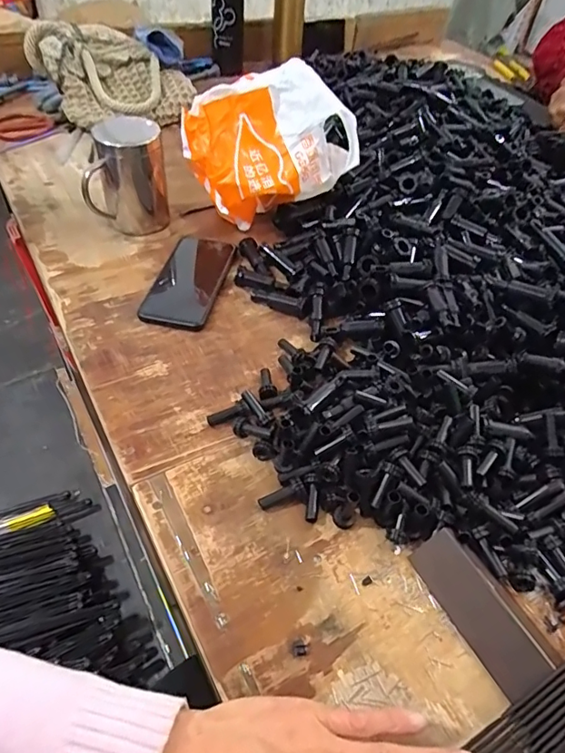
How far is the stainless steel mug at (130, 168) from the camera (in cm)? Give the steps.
Endpoints: (126, 115), (126, 235)
True size ≈ 15.4 cm
Apparent size = 235 - 115 = 120 px
Focal length ≈ 510 px
Distance = focal length * true size / apparent size = 510 * 15.4 / 120 = 65.5 cm
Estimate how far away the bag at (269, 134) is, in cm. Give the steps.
Endpoints: (197, 179), (347, 107)
True size ≈ 21.1 cm
Apparent size = sqrt((347 - 197)^2 + (179 - 107)^2) = 166 px
Distance = focal length * true size / apparent size = 510 * 21.1 / 166 = 64.8 cm
